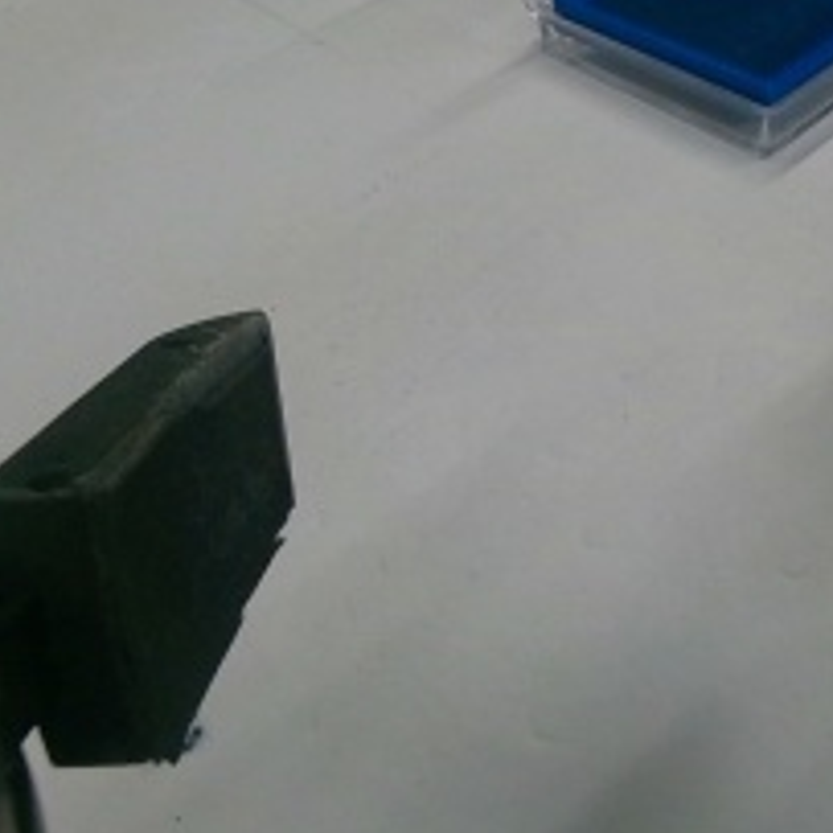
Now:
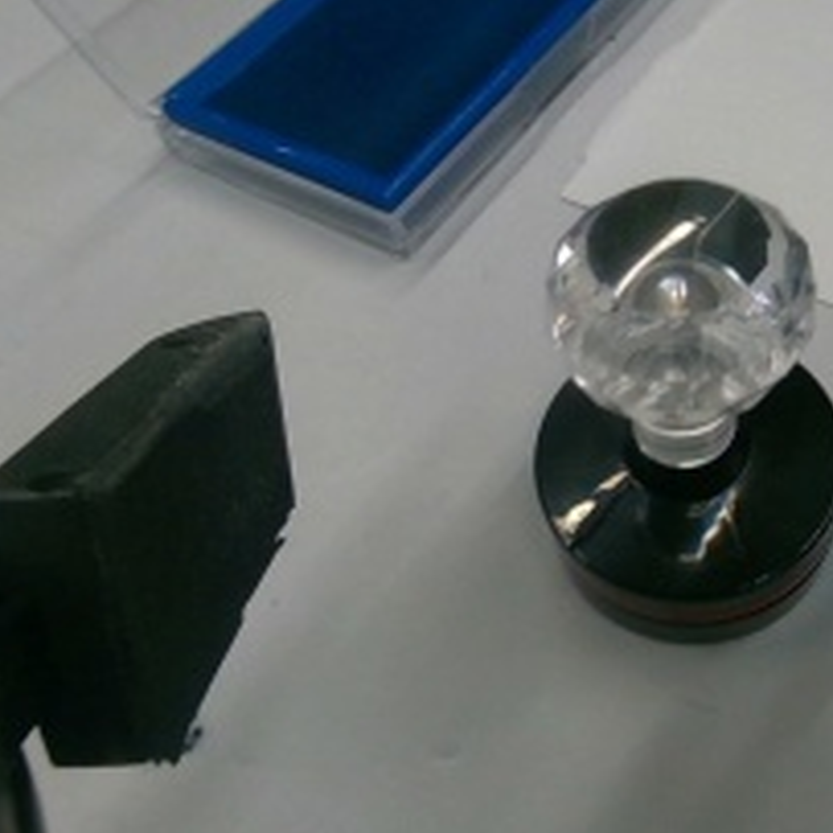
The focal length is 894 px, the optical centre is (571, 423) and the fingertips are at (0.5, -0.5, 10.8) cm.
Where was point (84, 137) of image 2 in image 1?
[463, 27]
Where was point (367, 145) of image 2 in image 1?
[747, 50]
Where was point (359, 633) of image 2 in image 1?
[707, 456]
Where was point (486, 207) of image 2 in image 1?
out of view
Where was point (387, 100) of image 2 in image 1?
[767, 18]
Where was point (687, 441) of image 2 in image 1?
out of view
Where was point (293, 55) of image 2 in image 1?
out of view
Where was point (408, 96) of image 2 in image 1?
[787, 17]
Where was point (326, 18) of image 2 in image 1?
out of view
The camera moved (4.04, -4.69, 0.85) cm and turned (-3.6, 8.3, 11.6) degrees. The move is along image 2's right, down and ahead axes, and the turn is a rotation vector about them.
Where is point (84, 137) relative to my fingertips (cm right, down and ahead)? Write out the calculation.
Same point in image 1: (463, 27)
Lens distortion: small
With the camera's turn undone = (463, 27) rotated by (3.6, -8.3, -11.6) degrees = (234, -12)
Parallax in x = 234 - 84 = 150 px
Pixels from centre = 234 - 571 = -337 px
Depth = (focal length * move right - pixels from centre * move ahead) / parallax = (894 * 4.04 - (-337) * 0.85) / 150 = (3611.76 - (-286.45)) / 150 = 3898.21 / 150 = 26.0 cm
Right of the camera: about -14.3 cm
Down from the camera: about -8.4 cm
Offset = (right, down, depth) - fingertips = (-14.3, -8.4, 26.0) - (0.5, -0.5, 10.8) = (-14.8, -7.9, 15.2) cm
Would closing now pinch that exact spot? no
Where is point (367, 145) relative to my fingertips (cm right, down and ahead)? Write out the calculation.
Same point in image 1: (747, 50)
Lens distortion: small
With the camera's turn undone = (747, 50) rotated by (3.6, -8.3, -11.6) degrees = (534, -28)
Parallax in y = -28 - 145 = -173 px
Pixels from centre = -28 - 423 = -451 px
Depth = (focal length * move down - pixels from centre * move ahead) / parallax = (894 * (-4.69) - (-451) * 0.85) / (-173) = (-4192.86 - (-383.35)) / (-173) = -3809.51 / (-173) = 22.0 cm
Right of the camera = (x - centre x) * depth / focal length = (367 - 571) * 22.0 / 894 = -5.0 cm
Down from the camera = (y - centre y) * depth / focal length = (145 - 423) * 22.0 / 894 = -6.8 cm
Offset = (right, down, depth) - fingertips = (-5.0, -6.8, 22.0) - (0.5, -0.5, 10.8) = (-5.5, -6.3, 11.2) cm
Would closing now pinch that exact spot? no
